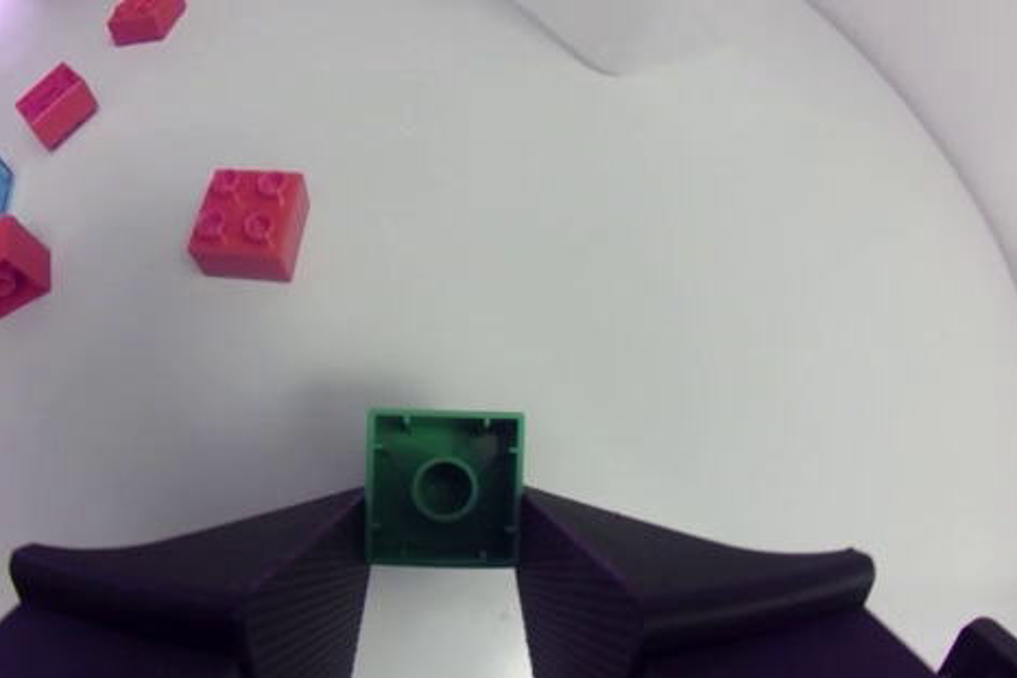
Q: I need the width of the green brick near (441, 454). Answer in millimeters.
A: 31 millimetres
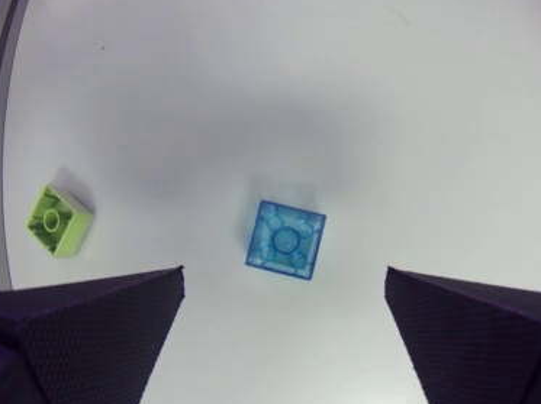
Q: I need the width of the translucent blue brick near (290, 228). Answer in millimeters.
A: 31 millimetres
